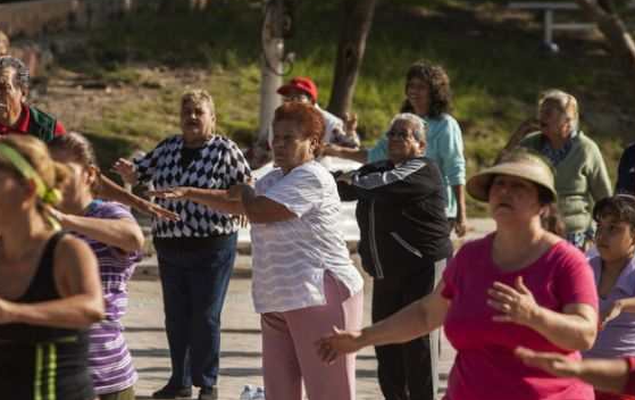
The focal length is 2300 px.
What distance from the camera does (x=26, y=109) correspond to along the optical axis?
11.3 metres

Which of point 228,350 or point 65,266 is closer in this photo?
point 65,266

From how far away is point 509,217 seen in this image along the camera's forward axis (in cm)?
767

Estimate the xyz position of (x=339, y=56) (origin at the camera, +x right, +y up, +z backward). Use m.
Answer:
(0.25, 1.66, -26.55)

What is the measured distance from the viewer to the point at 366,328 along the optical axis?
8.26 metres

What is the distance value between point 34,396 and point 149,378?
769 cm

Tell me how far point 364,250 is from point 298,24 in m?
21.2

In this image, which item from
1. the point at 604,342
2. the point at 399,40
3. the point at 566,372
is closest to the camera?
the point at 566,372

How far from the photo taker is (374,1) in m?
26.7

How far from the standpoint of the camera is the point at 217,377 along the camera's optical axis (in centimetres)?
1437

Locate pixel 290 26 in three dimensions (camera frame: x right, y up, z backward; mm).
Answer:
(-295, 1876, -24913)

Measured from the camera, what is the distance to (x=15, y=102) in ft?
36.5

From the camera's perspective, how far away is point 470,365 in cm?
766

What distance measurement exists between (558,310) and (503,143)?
21.6 m

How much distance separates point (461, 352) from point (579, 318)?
0.55m

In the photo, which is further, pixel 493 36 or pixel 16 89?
pixel 493 36

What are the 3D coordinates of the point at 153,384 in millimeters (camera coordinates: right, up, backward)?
(-1034, -1166, -14523)

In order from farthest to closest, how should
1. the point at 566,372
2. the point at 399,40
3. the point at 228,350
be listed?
the point at 399,40 → the point at 228,350 → the point at 566,372

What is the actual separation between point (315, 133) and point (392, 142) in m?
2.28

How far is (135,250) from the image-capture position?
8431mm

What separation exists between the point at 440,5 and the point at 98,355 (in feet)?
100

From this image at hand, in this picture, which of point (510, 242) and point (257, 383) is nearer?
point (510, 242)

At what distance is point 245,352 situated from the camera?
53.7 ft
